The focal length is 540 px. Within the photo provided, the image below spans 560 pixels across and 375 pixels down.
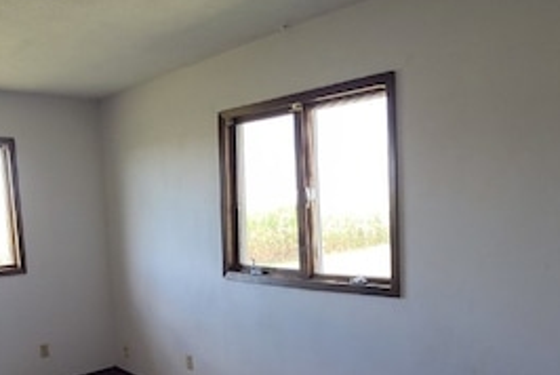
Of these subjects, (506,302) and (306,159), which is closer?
(506,302)

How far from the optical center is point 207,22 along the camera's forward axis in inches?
117

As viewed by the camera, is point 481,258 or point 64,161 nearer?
point 481,258

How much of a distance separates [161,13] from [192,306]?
1.97m

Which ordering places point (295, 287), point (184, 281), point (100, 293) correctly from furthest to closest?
point (100, 293) > point (184, 281) > point (295, 287)

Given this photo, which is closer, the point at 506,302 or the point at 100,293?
the point at 506,302

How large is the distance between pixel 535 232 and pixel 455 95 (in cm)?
68

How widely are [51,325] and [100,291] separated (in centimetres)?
51

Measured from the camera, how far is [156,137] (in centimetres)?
409

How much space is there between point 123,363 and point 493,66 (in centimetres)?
379

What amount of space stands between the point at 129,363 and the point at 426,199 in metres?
3.17

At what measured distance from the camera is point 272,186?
11.0ft

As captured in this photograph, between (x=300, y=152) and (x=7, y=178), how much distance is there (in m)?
2.50

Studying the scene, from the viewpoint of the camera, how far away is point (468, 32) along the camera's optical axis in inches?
97.3

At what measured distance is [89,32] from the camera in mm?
2993

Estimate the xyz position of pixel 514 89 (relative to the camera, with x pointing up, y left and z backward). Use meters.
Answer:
(0.36, -0.94, -2.33)

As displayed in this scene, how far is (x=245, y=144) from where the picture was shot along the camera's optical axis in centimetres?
352

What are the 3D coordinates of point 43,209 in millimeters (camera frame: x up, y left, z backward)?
(-208, 1937, -4306)

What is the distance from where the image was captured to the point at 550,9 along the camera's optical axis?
2268mm

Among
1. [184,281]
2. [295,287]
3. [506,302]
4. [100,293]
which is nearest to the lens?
[506,302]

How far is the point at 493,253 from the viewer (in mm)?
2337

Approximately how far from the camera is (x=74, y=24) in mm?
2853

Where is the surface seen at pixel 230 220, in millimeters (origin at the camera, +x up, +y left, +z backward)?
(-241, 336, -3520)
